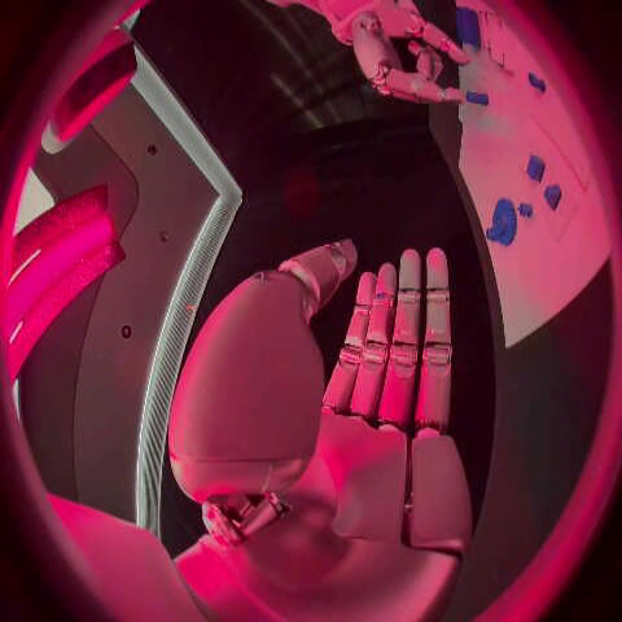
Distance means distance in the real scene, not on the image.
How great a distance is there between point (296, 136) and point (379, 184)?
0.84 metres

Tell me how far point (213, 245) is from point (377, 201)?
1.51 m

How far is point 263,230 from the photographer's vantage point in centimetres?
129.3

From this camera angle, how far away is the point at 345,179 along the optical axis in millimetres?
1011

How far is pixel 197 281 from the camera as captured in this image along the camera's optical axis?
1.43 meters

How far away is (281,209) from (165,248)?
1034 millimetres

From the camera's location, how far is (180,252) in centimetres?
127.8

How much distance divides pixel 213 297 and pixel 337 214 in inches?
45.41

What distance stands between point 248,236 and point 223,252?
0.36 meters

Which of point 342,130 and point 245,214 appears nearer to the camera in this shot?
point 342,130

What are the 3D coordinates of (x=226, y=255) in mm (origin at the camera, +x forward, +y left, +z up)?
(1487, 802, 409)

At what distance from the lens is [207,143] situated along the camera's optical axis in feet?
4.16

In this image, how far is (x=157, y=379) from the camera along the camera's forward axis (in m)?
1.10

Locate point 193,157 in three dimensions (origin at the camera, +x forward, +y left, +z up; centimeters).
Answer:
(118.6, 111.5, 115.7)

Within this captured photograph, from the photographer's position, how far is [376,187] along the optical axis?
878 millimetres

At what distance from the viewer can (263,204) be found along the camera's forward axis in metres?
1.42

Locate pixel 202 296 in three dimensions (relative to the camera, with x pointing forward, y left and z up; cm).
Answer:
(149.4, 105.3, 11.3)

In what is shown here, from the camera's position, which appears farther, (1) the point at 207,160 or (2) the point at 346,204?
(1) the point at 207,160

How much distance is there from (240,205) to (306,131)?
0.95 meters

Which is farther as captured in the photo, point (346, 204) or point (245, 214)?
point (245, 214)

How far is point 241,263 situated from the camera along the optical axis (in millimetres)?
1306
